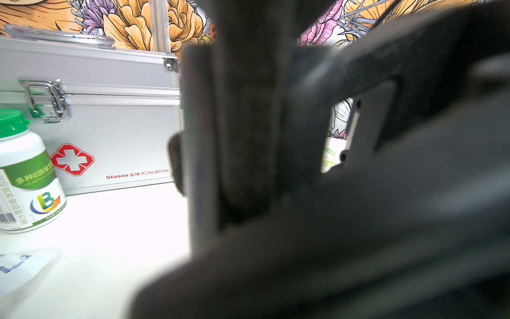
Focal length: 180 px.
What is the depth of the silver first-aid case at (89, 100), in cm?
20.1
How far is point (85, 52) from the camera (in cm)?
18.1
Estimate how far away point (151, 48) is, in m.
0.609
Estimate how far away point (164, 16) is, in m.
0.589
